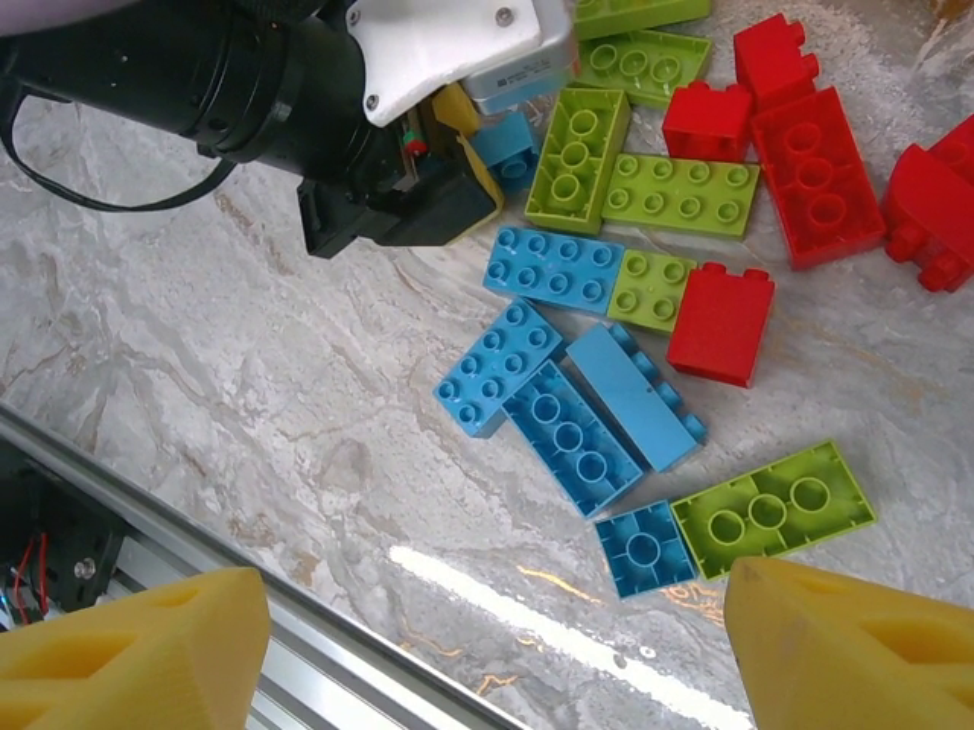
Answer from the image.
### In the camera view, does sliding the green brick located at (783, 508) toward the blue brick located at (594, 467) mean moving it left or right?
1. left
2. right
1.

### Which direction, left or right in the image, do you nudge the blue brick located at (594, 467) to move it farther from the green brick located at (783, 508)?
1. right
2. left
2.

### Would tapping the lime brick located at (691, 196) from the right move it closer to the middle of the image?
1. yes
2. no
1.

